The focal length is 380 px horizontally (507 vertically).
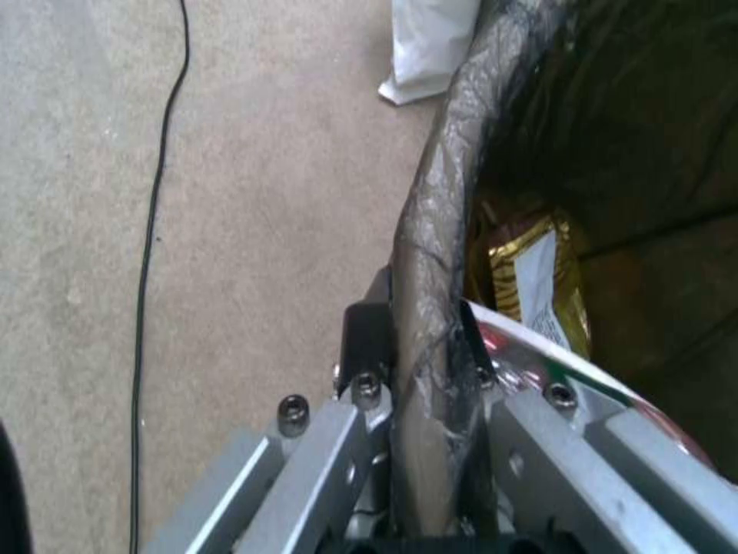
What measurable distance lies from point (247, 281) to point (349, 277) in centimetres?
11.8

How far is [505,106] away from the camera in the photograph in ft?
0.47

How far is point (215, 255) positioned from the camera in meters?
0.44

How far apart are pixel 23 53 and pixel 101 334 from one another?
37.0 cm

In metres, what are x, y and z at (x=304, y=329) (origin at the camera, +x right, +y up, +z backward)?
(-0.070, -0.043, -0.423)

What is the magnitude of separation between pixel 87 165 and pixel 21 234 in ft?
0.30

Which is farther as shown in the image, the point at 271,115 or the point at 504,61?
the point at 271,115

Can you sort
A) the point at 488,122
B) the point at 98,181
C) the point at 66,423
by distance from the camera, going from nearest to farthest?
the point at 488,122
the point at 66,423
the point at 98,181

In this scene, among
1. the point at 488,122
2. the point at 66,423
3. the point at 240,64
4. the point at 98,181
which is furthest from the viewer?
the point at 240,64

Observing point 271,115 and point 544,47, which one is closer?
point 544,47

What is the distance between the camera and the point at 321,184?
508 millimetres

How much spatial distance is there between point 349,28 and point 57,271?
0.50 metres

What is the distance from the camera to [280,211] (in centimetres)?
48.2

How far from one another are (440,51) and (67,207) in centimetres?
52.0

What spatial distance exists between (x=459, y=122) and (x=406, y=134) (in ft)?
1.47

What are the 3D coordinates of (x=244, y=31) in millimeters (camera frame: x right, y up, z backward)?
(-201, 301, -610)

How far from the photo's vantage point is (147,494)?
337 millimetres

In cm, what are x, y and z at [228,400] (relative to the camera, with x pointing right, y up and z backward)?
(-14.1, -9.3, -38.1)

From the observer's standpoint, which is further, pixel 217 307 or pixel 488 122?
pixel 217 307

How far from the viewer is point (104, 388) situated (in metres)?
0.37

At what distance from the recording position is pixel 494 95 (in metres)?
0.14

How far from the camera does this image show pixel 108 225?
43.9cm

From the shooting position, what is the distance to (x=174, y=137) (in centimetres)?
50.5
